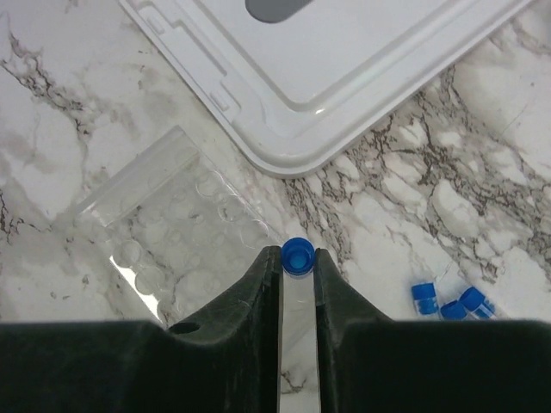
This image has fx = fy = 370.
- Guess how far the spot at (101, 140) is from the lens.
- About 26 cm
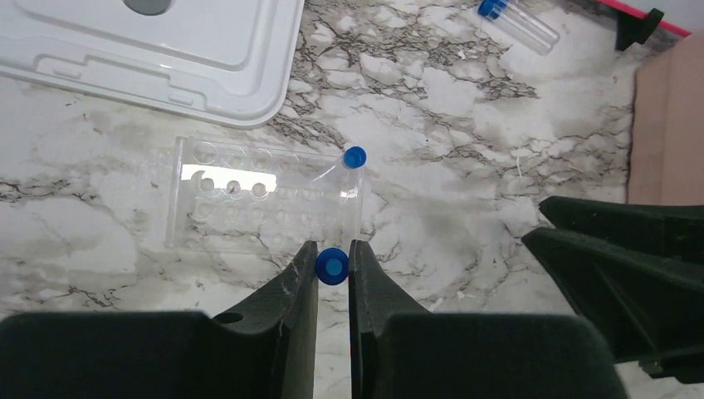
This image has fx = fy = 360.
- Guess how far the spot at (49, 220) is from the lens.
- About 25 cm
